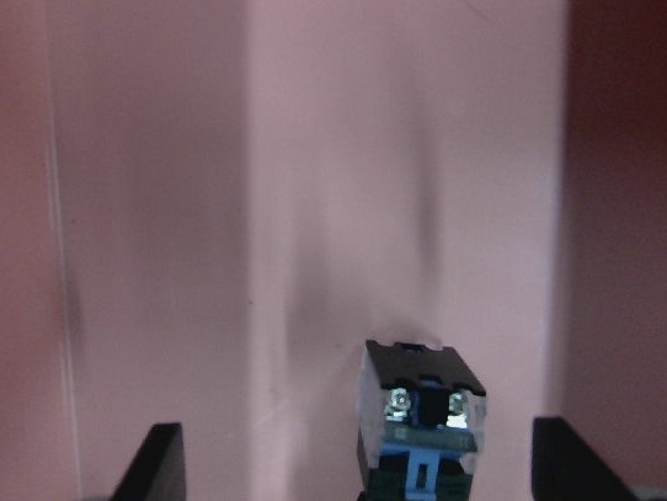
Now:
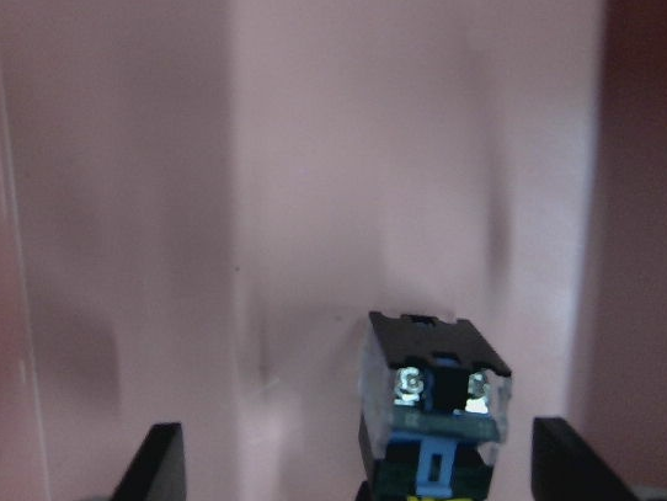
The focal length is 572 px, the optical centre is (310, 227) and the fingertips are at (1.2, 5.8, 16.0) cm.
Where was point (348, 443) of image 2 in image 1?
[347, 453]
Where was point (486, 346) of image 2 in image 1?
[466, 369]
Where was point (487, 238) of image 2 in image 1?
[469, 276]
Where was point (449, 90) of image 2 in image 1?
[431, 151]
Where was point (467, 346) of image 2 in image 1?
[448, 370]
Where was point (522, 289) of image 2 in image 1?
[500, 320]
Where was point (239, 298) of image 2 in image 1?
[252, 327]
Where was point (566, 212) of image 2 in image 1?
[537, 252]
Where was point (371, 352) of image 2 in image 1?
[366, 375]
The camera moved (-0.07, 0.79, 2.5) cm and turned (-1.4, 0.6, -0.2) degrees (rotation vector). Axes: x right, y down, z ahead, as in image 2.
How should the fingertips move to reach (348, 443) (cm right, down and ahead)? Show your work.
In image 1: (347, 453)
Lens distortion: small
Without the rotation = (347, 453) rotated by (1.4, -0.6, 0.2) degrees = (340, 437)
Shift in x = 340 - 348 = -8 px, too small to triangulate
Depth by eye ~ 17.2 cm
Right of the camera = (x - centre x) * depth / focal length = (348 - 310) * 17.2 / 572 = 1.1 cm
Down from the camera = (y - centre y) * depth / focal length = (443 - 227) * 17.2 / 572 = 6.5 cm
From the fingertips = (right, down, depth) - fingertips = (1.1, 6.5, 17.2) - (1.2, 5.8, 16.0) = (-0.1, 0.7, 1.2) cm
Is that point where the fingertips would close? maybe
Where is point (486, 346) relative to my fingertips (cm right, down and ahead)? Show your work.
In image 1: (466, 369)
Lens distortion: small
Without the rotation = (466, 369) rotated by (1.4, -0.6, 0.2) degrees = (458, 354)
Shift in x = 458 - 486 = -28 px
Pixels from centre = 458 - 310 = 148 px
Depth = (focal length * move right - pixels from centre * move ahead) / shift = (572 * (-0.07) - 148 * 2.5) / (-28) = (-40.04 - 370) / (-28) = -410.04 / (-28) = 14.6 cm
Right of the camera = (x - centre x) * depth / focal length = (486 - 310) * 14.6 / 572 = 4.5 cm
Down from the camera = (y - centre y) * depth / focal length = (346 - 227) * 14.6 / 572 = 3.0 cm
From the fingertips = (right, down, depth) - fingertips = (4.5, 3.0, 14.6) - (1.2, 5.8, 16.0) = (3.3, -2.8, -1.4) cm
Is that point where the fingertips would close? no
